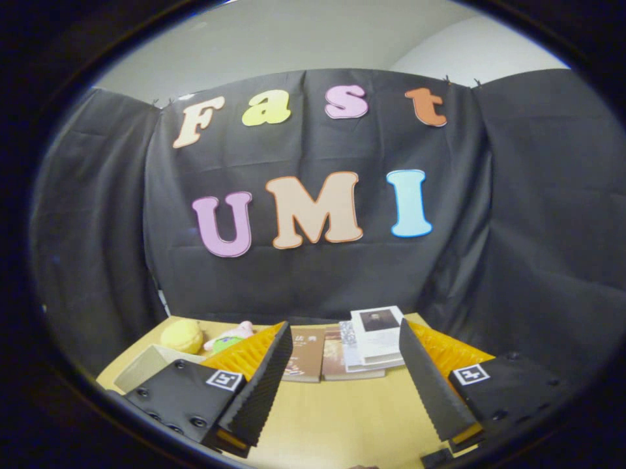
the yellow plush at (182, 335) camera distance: 556mm
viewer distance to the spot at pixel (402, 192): 840mm
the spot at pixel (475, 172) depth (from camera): 773mm
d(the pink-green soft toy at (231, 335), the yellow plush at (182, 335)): 213mm
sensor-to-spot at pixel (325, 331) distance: 662mm
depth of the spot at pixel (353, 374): 435mm
